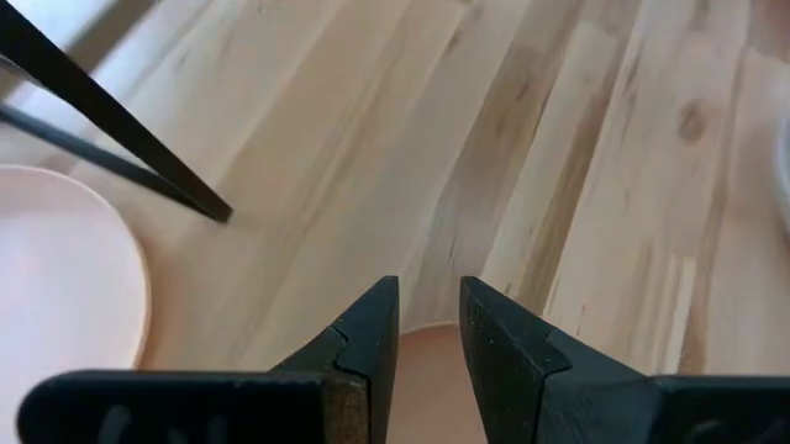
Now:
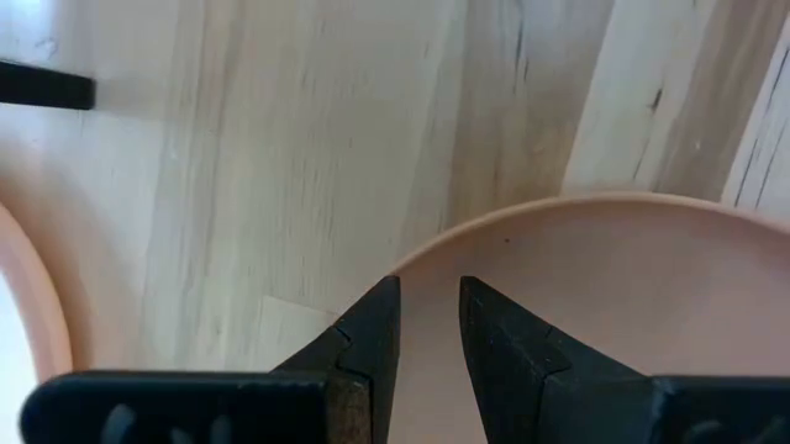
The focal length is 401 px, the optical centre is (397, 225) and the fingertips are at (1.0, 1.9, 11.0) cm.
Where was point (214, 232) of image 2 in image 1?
[269, 310]
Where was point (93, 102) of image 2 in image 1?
[227, 221]
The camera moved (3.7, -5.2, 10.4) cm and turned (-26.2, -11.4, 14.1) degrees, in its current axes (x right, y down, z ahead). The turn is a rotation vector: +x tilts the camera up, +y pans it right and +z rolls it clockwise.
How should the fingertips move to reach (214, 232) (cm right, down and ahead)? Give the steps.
Match in image 1: (269, 310)
Lens distortion: small
With the camera's turn undone = (269, 310) rotated by (26.2, 11.4, -14.1) degrees = (354, 143)
Shift in x = 354 - 214 = 140 px
Pixels from centre = 354 - 397 = -43 px
Depth = (focal length × move right - pixels from centre × move ahead) / shift = (401 × 3.7 - (-43) × 10.4) / 140 = (1483.7 - (-447.2)) / 140 = 1930.9 / 140 = 13.8 cm
Right of the camera = (x - centre x) × depth / focal length = (214 - 397) × 13.8 / 401 = -6.3 cm
Down from the camera = (y - centre y) × depth / focal length = (232 - 225) × 13.8 / 401 = 0.2 cm
Offset = (right, down, depth) - fingertips = (-6.3, 0.2, 13.8) - (1.0, 1.9, 11.0) = (-7.3, -1.7, 2.8) cm
Between the fingers? no
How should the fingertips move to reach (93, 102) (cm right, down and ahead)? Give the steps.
Match in image 1: (227, 221)
Lens distortion: small
With the camera's turn undone = (227, 221) rotated by (26.2, 11.4, -14.1) degrees = (285, 67)
Shift in x = 285 - 93 = 192 px
Pixels from centre = 285 - 397 = -112 px
Depth = (focal length × move right - pixels from centre × move ahead) / shift = (401 × 3.7 - (-112) × 10.4) / 192 = (1483.7 - (-1164.8)) / 192 = 2648.5 / 192 = 13.8 cm
Right of the camera ≈ -10.6 cm
Down from the camera ≈ -4.3 cm
Offset = (right, down, depth) - fingertips = (-10.6, -4.3, 13.8) - (1.0, 1.9, 11.0) = (-11.6, -6.2, 2.8) cm
Between the fingers? no
